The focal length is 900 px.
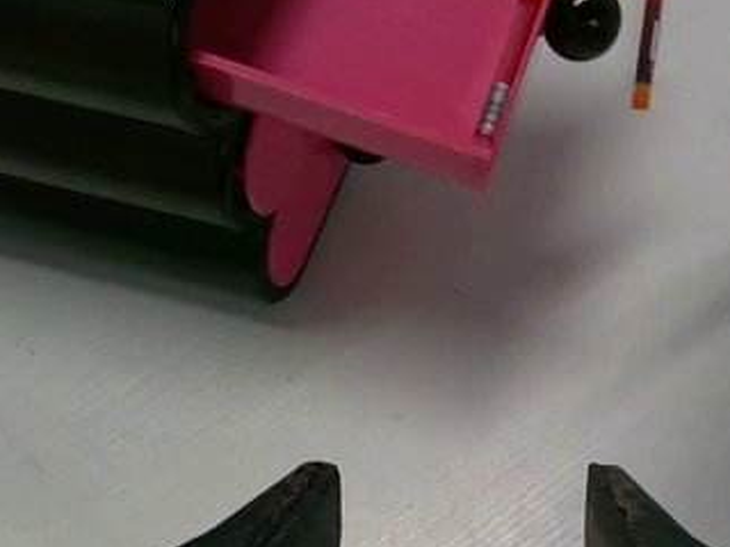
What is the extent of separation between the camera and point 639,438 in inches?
15.38

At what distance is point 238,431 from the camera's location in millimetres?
417

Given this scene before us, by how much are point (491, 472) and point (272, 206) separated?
149 mm

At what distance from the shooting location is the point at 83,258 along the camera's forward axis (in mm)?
478

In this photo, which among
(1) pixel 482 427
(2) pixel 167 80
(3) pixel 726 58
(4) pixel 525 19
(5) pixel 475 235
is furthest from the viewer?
(3) pixel 726 58

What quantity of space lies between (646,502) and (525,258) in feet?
1.11

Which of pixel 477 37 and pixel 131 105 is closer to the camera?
pixel 131 105

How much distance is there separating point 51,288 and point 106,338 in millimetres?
43

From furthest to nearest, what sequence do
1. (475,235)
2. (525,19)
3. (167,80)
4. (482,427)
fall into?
(475,235) → (482,427) → (525,19) → (167,80)

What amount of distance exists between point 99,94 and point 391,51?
0.10 meters

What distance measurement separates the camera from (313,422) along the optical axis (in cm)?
41.5

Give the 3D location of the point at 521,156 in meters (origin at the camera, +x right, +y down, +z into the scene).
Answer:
(0.084, -0.062, 0.482)

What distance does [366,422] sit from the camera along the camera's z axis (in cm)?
41.2

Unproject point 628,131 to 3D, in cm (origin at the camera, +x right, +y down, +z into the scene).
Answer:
(14.3, -7.8, 48.3)

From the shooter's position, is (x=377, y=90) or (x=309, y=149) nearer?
(x=377, y=90)

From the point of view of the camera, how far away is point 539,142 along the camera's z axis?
1.595 ft

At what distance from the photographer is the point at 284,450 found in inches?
16.12

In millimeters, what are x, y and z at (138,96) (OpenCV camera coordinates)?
(-74, -58, 319)

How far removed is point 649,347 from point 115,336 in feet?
0.84

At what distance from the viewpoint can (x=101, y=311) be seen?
0.46 meters

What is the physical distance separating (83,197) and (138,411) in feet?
0.33

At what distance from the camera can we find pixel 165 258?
421 mm

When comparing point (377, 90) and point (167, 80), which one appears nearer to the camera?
point (167, 80)
